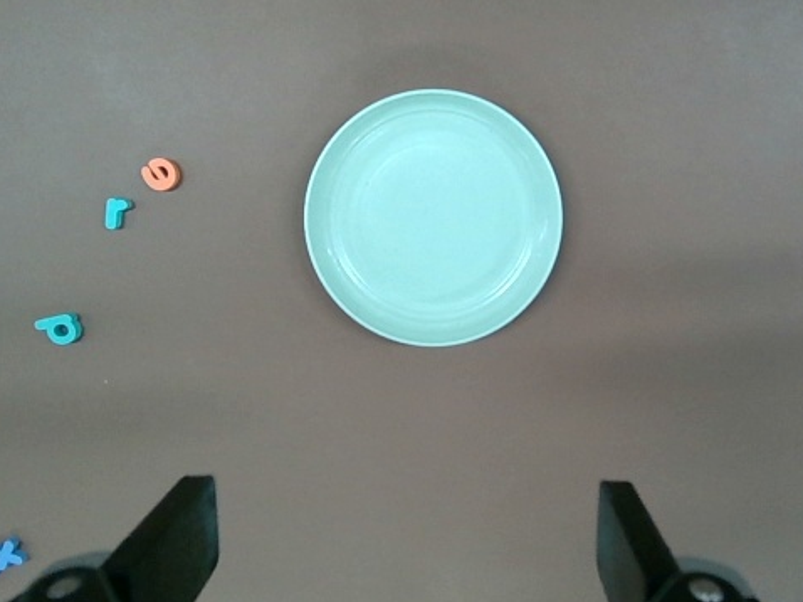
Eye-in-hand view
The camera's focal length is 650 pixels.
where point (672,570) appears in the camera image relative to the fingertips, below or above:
below
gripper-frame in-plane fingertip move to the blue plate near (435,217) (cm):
left: 0.2, then up: 5.0
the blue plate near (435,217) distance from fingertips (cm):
37.0
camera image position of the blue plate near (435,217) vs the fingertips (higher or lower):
higher
